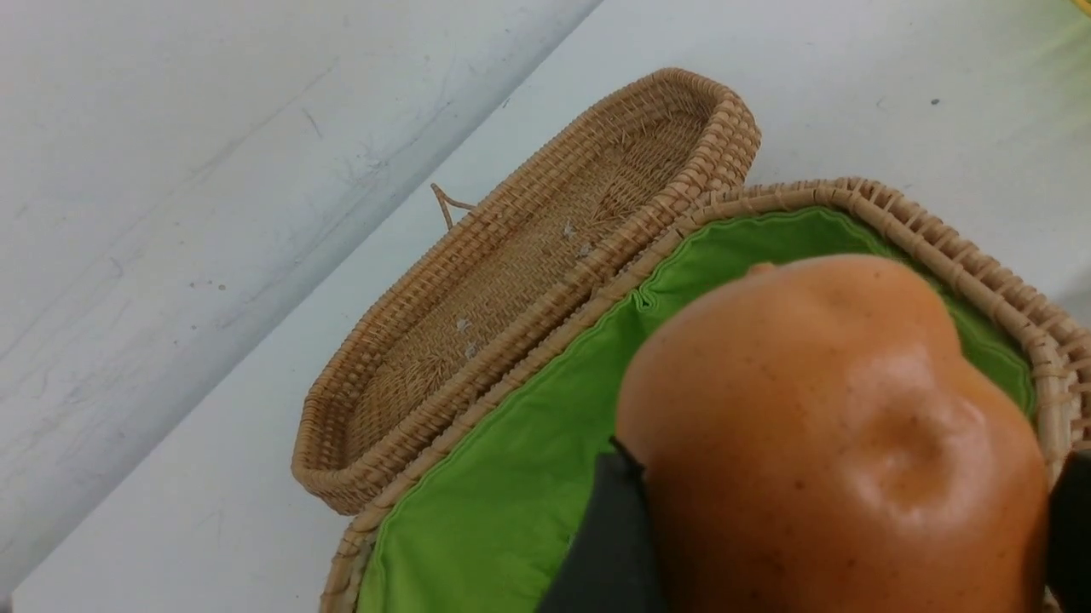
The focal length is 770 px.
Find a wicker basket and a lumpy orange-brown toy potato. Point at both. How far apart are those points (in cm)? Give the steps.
Wicker basket: at (1054, 341), depth ≈ 18.4 cm
Lumpy orange-brown toy potato: at (831, 443), depth ≈ 8.8 cm
Gap in the image plane ≈ 8.8 cm
Depth gap = 18.4 - 8.8 = 9.6 cm
Straight-line distance = sqrt(gap in the image plane^2 + depth gap^2) = sqrt(8.8^2 + 9.6^2) = 13.0 cm
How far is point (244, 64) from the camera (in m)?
0.468
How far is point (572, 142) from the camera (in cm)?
40.6
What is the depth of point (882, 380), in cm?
9.1
